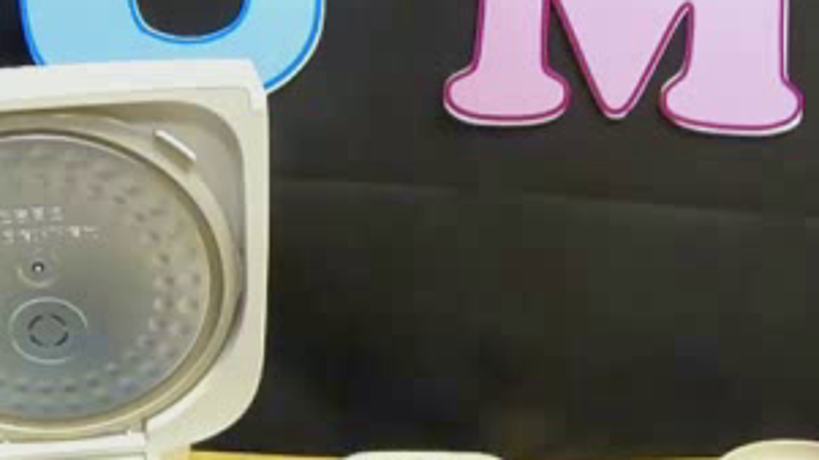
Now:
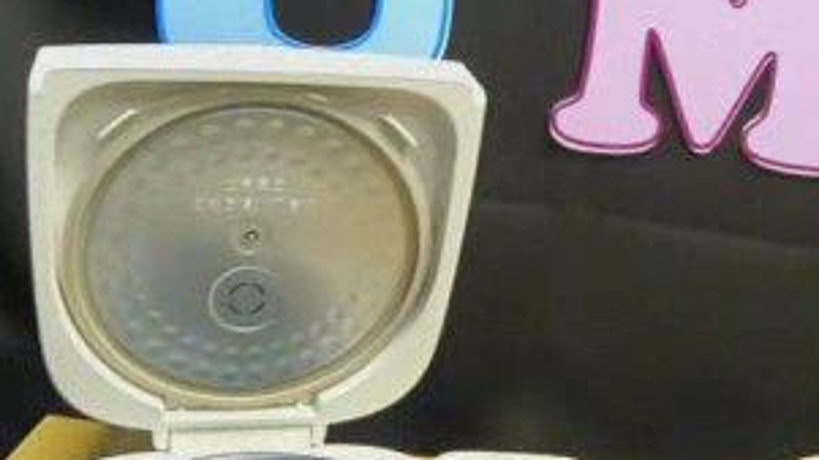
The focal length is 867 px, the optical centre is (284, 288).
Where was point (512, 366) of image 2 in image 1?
[440, 354]
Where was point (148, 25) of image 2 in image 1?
[15, 31]
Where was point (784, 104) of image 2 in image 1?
[707, 60]
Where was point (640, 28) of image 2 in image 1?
out of view
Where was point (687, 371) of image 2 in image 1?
[619, 355]
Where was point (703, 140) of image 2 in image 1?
[617, 104]
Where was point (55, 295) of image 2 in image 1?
out of view
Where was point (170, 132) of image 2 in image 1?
out of view
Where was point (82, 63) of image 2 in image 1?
out of view
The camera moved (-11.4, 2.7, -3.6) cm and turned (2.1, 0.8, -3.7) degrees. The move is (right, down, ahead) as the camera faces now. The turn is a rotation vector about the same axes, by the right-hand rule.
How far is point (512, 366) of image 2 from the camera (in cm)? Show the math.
Same point in image 1: (440, 354)
Lens distortion: too large to triangulate
Depth ≈ 86.1 cm
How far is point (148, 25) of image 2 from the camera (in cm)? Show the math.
Same point in image 1: (15, 31)
Lens distortion: too large to triangulate
Depth ≈ 78.7 cm
